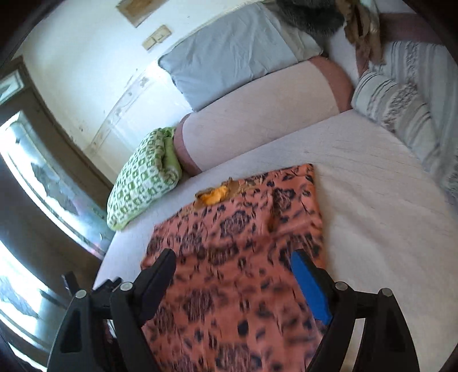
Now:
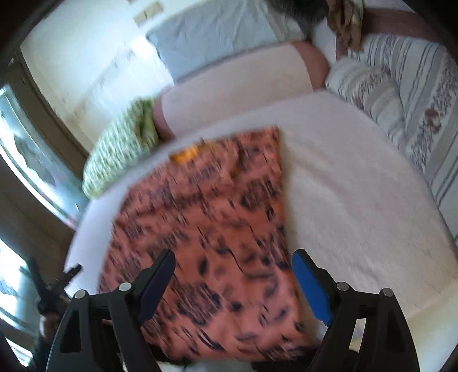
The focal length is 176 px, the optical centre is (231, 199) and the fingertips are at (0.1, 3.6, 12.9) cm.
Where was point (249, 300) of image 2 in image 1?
[289, 360]
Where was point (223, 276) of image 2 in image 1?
[264, 339]
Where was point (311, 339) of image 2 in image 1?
out of view
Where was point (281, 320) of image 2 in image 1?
out of view
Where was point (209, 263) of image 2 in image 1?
[249, 327]
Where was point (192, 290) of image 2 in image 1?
[232, 349]
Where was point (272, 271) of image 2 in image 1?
[313, 335]
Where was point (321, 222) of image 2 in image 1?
[362, 279]
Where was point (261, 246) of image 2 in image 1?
[303, 310]
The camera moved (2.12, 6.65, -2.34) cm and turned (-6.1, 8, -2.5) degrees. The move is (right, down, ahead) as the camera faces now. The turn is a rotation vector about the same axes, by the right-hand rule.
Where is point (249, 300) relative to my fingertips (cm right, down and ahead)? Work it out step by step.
In image 1: (289, 360)
Lens distortion: too large to triangulate
Estimated depth ~ 20.3 cm
Right of the camera ~ 2.4 cm
Down from the camera ~ 13.1 cm
From the fingertips = (right, down, depth) - fingertips = (2.4, 13.1, 20.3) - (0.1, 3.6, 12.9) = (2.3, 9.5, 7.4) cm
Is that point where the fingertips would close? no
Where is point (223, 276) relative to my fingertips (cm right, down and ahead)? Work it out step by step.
In image 1: (264, 339)
Lens distortion: too large to triangulate
Estimated depth ~ 23.7 cm
Right of the camera ~ -1.2 cm
Down from the camera ~ 11.0 cm
From the fingertips = (right, down, depth) - fingertips = (-1.2, 11.0, 23.7) - (0.1, 3.6, 12.9) = (-1.3, 7.4, 10.8) cm
Is that point where the fingertips would close? no
